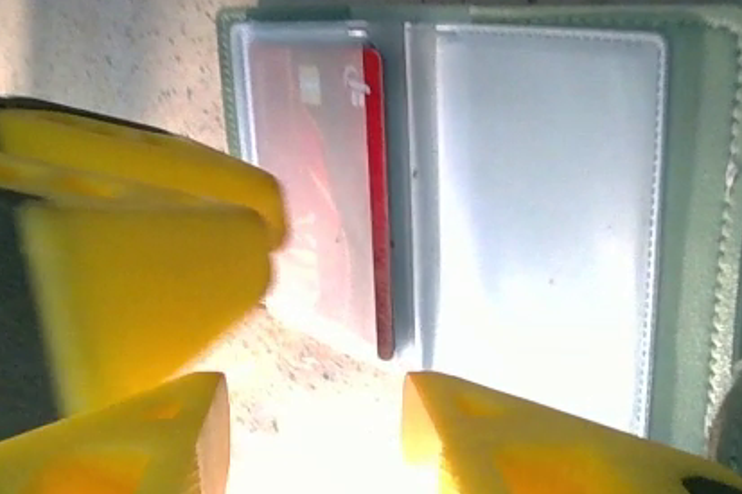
how much further does the gripper need to advance to be level with the card holder located at 536,229
I need it in centimeters.
Answer:
5.9 cm
Quick one: fingertip distance to the red credit card located at 329,182? I need it in centimeters.
Answer:
10.4 cm
which way to nudge the arm for the card holder located at 536,229, left or right
Answer:
right
